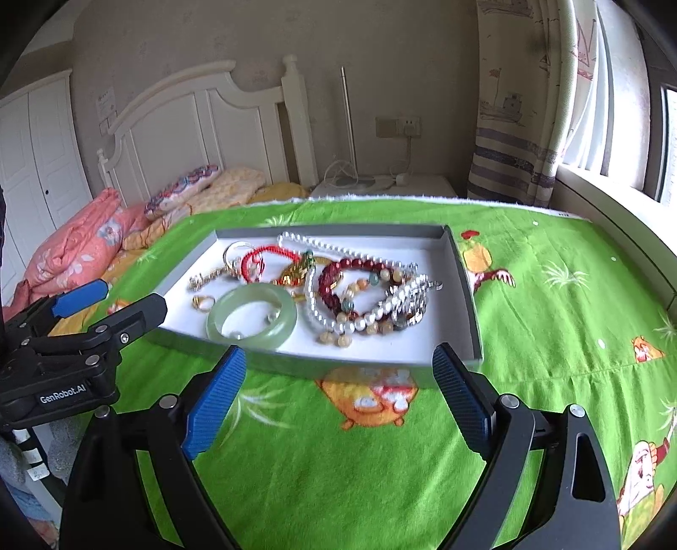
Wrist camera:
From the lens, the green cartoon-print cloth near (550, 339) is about 0.156 m away.
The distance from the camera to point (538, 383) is 0.132 m.
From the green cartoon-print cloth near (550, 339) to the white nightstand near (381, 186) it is 0.808 m.
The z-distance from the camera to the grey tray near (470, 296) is 0.168 m.
